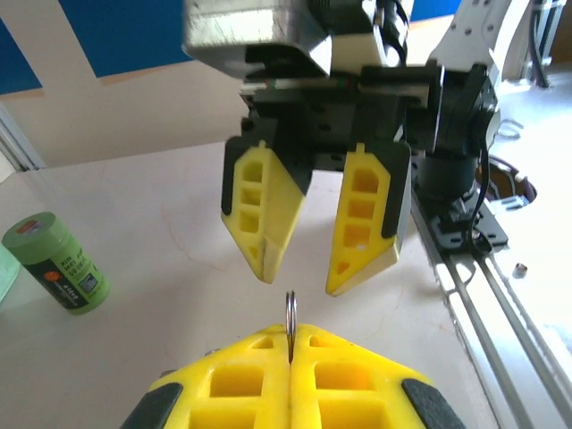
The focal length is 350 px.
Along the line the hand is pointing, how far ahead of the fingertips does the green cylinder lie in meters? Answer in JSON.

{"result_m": 0.208}

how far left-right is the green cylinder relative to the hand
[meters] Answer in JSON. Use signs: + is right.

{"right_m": -0.231}

